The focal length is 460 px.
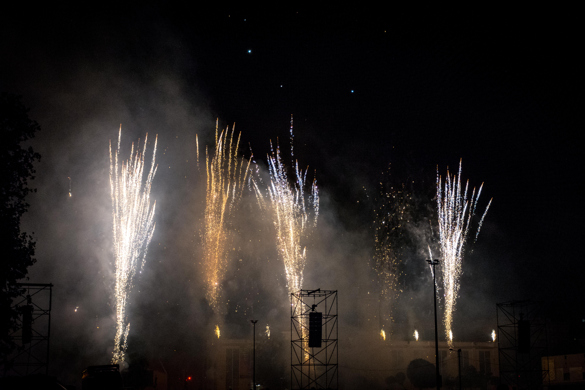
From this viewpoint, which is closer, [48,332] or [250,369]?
[48,332]

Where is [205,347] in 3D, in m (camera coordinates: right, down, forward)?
(-8.78, 15.39, 46.25)

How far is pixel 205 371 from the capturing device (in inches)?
1802

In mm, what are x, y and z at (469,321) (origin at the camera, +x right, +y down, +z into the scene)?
(19472, 13938, 50344)

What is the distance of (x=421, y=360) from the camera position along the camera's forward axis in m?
44.3

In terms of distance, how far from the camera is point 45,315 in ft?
117

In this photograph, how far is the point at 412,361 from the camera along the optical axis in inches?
1748

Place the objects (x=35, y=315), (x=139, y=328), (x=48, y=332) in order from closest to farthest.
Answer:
(x=48, y=332), (x=35, y=315), (x=139, y=328)

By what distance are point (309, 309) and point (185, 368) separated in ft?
51.2

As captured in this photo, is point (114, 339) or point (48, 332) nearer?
point (48, 332)

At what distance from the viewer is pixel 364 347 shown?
150ft

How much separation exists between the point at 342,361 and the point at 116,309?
21103 millimetres

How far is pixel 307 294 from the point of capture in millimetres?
24312

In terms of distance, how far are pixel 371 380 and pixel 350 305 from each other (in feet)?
24.8

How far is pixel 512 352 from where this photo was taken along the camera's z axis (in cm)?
4762

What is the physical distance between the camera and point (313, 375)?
39.3 metres

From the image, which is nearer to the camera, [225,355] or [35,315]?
[35,315]

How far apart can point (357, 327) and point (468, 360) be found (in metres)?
11.2

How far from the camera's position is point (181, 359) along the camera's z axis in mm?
44812

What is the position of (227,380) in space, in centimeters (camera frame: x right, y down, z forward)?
(-647, 1844, 4538)

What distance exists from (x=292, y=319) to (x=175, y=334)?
14265mm

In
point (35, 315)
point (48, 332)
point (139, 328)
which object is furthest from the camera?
point (139, 328)

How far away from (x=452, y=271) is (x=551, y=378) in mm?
15858
